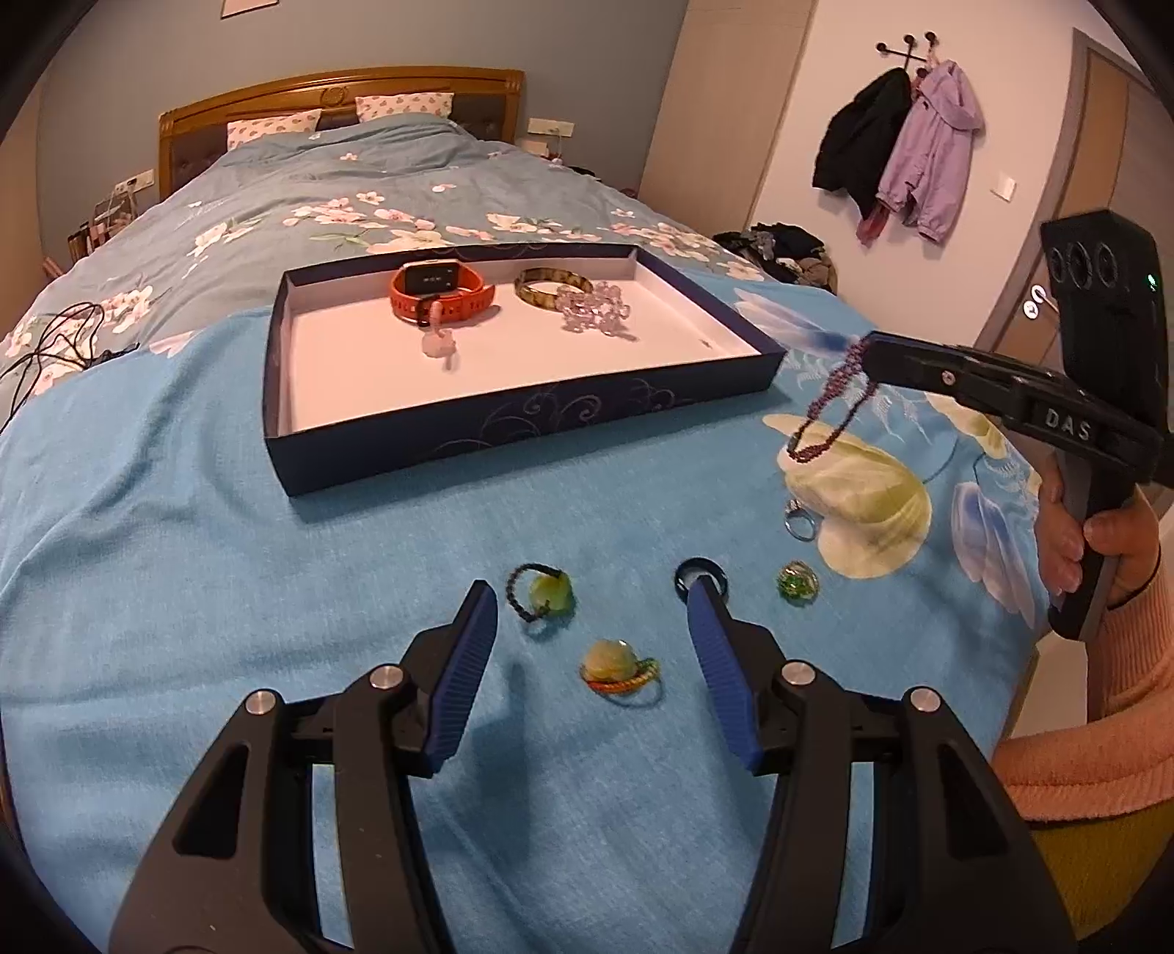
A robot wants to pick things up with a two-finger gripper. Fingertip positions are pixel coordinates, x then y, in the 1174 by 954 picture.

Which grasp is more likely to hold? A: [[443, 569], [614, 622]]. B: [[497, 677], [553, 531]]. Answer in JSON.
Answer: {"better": "B", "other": "slips"}

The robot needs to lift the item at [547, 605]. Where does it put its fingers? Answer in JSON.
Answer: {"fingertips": [[467, 657], [597, 545]]}

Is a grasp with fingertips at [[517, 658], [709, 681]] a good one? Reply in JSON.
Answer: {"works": true}

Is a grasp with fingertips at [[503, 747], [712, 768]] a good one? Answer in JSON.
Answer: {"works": false, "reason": "misses"}

